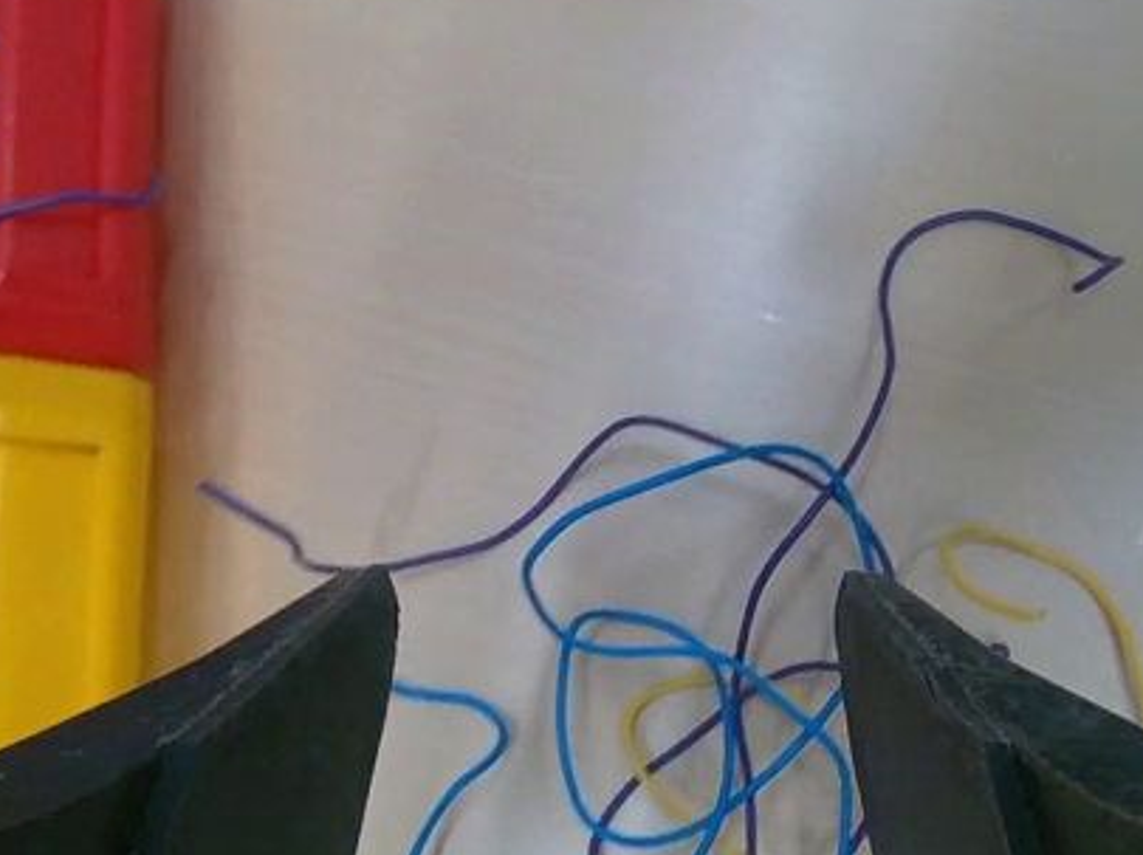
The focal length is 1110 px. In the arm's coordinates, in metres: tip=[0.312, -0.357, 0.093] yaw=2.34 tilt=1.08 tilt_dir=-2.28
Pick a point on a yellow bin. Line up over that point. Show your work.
Yellow bin: pixel (21, 455)
Spot straight below the gripper: (687, 617)
Gap right in the picture ≈ -0.115 m
Gap up in the picture ≈ 0.028 m
Picture right, in the arm's axes = (cos(yaw), sin(yaw)) = (cos(2.34), sin(2.34)) = (-0.696, 0.718)
Picture up, in the arm's axes = (-sin(yaw), cos(yaw)) = (-0.718, -0.696)
Move = gap right × picture right + gap up × picture up = -0.115 × (-0.696, 0.718) + 0.028 × (-0.718, -0.696) = (0.060, -0.102) m
Goal = tip + move = (0.312, -0.357) + (0.060, -0.102) = (0.372, -0.459) m
Distance to move = √(0.060² + (-0.102)²) = 0.118 m
Lined up to begin with (within 0.02 m)? 0.118 ≥ 0.02, so no
